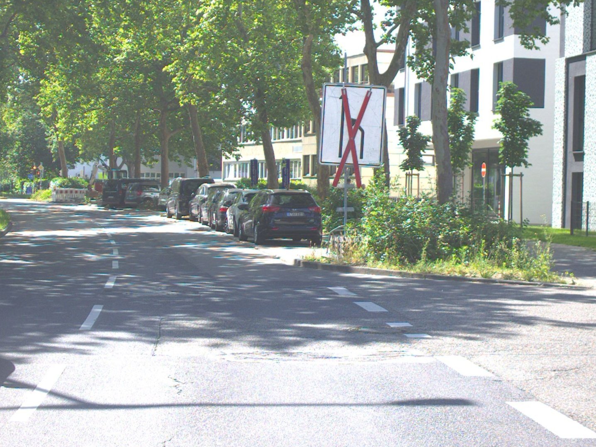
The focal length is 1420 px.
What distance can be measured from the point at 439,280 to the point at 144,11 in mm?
35534

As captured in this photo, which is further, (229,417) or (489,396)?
(489,396)

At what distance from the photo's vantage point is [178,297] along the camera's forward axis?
63.3 feet

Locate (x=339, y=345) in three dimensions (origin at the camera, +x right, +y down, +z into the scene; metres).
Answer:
(0.41, 1.21, 14.15)

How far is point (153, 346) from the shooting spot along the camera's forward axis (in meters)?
13.9

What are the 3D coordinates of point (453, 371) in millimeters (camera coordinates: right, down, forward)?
(1332, 1258, 12234)

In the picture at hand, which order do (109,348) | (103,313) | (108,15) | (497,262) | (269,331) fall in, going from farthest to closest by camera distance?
1. (108,15)
2. (497,262)
3. (103,313)
4. (269,331)
5. (109,348)

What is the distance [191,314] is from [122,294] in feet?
9.42

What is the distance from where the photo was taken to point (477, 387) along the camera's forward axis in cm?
1122

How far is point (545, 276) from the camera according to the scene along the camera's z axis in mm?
22800

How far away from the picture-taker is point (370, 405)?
10205 mm

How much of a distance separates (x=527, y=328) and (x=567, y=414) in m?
6.07

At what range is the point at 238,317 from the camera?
16.9 metres

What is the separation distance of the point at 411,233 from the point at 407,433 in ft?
54.7

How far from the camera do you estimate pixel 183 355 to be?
1320 cm

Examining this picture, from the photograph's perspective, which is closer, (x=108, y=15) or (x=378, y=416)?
(x=378, y=416)

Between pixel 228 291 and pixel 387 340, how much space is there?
263 inches

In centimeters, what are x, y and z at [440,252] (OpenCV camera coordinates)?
(254, 51, 2553)

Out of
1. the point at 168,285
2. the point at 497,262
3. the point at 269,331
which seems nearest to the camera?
the point at 269,331

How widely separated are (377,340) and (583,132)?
4004cm

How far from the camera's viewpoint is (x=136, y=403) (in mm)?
10277

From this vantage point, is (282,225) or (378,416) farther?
(282,225)

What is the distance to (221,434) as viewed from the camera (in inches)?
348
